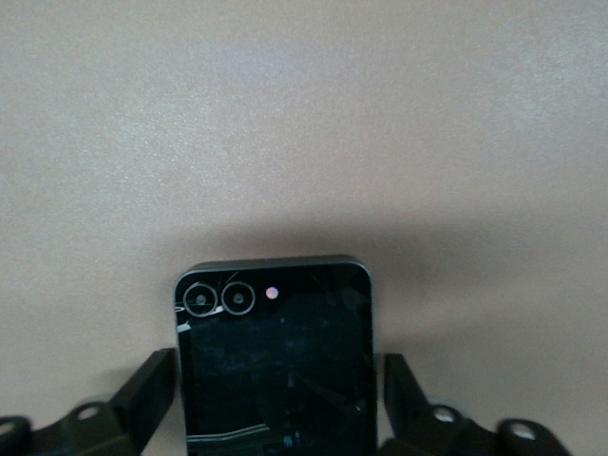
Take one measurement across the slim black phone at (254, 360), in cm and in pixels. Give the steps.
True size ≈ 6.9 cm
Endpoints: (180, 364), (372, 354)
Size in the image = sqrt((372 - 180)^2 + (364 - 354)^2) = 192 px
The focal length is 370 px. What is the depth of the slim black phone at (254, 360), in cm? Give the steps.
Distance = focal length * true size / size in the image = 370 * 6.9 / 192 = 13.3 cm
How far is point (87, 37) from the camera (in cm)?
13.6
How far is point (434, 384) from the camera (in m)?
0.15
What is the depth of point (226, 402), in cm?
13.2
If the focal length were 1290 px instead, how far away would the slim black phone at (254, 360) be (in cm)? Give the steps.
Distance = focal length * true size / size in the image = 1290 * 6.9 / 192 = 46.4 cm
